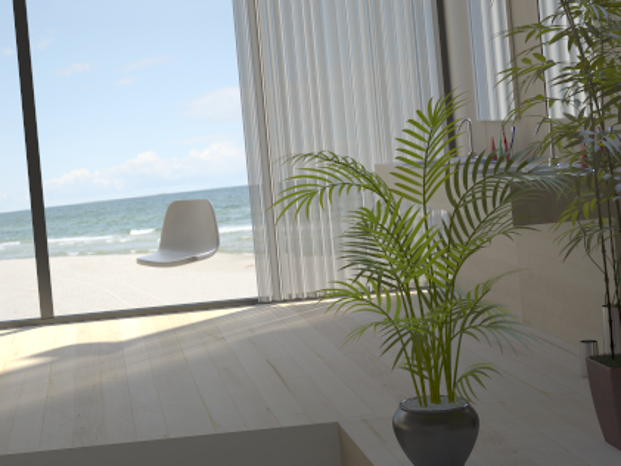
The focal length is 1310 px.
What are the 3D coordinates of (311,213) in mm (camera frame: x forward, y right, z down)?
(7698, 4, -118)

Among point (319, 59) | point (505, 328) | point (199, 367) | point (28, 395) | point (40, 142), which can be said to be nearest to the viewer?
point (505, 328)

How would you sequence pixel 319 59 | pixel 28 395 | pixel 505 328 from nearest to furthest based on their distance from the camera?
pixel 505 328
pixel 28 395
pixel 319 59

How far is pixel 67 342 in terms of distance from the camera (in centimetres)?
689

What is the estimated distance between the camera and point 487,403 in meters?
4.95

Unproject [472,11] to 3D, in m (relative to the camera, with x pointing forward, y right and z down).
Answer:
(7.17, 0.87, -1.21)

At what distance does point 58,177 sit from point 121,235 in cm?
118

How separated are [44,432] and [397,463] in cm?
144

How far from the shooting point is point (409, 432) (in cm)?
401

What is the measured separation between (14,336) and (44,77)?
10761 millimetres

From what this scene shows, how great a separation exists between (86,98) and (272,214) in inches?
414

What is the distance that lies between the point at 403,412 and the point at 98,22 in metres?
14.2

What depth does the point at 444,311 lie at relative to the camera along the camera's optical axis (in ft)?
12.6

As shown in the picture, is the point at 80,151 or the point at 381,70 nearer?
the point at 381,70

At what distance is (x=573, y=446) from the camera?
4312 mm

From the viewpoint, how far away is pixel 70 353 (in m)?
6.58

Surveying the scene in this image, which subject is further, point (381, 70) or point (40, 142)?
point (40, 142)

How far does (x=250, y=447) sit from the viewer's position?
4758mm

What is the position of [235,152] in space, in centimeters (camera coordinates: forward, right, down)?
(1784, -103, -110)

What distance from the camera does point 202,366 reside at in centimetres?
600

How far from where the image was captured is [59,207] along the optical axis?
1762cm

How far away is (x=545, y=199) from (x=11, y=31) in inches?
521

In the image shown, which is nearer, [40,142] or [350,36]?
[350,36]
